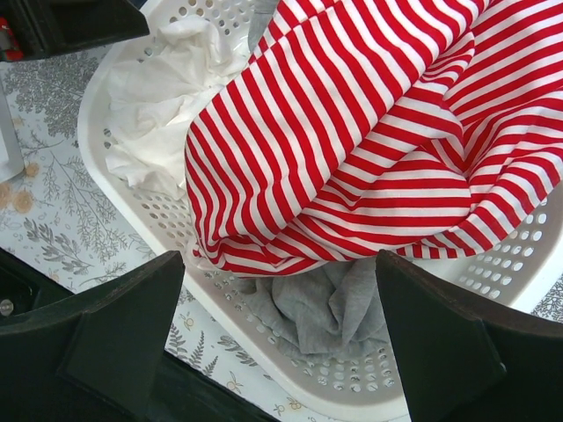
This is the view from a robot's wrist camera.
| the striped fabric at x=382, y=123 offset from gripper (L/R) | 4.7 cm to the right |
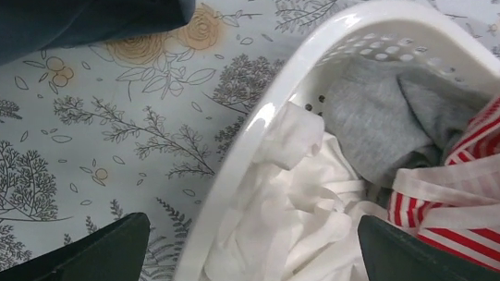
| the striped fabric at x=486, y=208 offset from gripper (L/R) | 13.2 cm to the right |
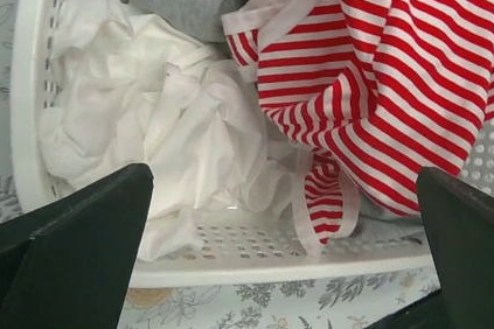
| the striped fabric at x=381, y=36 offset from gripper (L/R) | 4.6 cm to the right |
